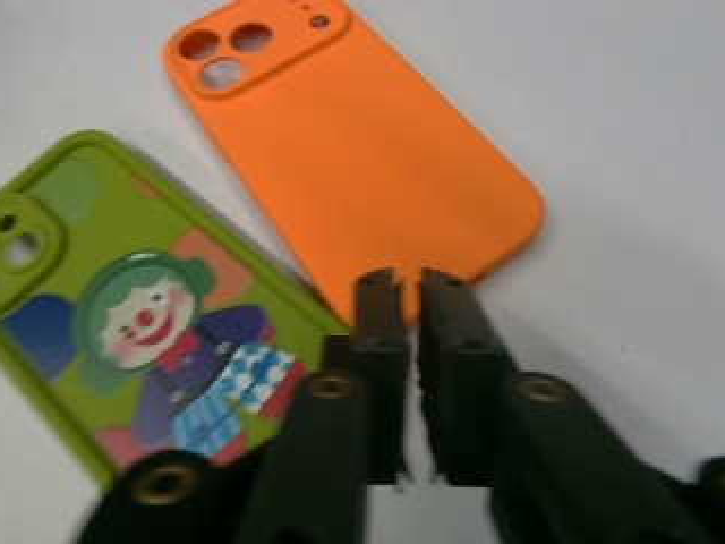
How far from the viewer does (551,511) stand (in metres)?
0.053

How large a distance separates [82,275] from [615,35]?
0.693 ft

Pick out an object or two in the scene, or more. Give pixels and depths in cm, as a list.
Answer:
- green case (107,318): 15.0 cm
- orange case (365,148): 16.5 cm

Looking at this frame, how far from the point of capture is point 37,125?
0.657 ft

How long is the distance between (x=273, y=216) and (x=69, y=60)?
13.7 cm

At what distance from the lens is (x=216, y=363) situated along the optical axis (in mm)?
140

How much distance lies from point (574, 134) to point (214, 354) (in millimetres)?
141

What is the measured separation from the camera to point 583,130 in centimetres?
17.3

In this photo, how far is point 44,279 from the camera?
15.8cm

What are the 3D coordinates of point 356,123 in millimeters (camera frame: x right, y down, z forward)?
(-2, -51, 169)

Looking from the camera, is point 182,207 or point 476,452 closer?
point 476,452

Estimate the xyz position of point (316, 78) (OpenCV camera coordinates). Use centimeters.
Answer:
(-1.7, -7.1, 17.9)

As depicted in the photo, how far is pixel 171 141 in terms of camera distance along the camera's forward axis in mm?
189

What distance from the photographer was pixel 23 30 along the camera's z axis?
22.5 centimetres

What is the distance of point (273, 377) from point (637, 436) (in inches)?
3.94

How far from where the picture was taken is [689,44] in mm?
184

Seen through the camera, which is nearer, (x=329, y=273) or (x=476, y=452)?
(x=476, y=452)

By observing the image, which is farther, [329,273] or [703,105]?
[703,105]
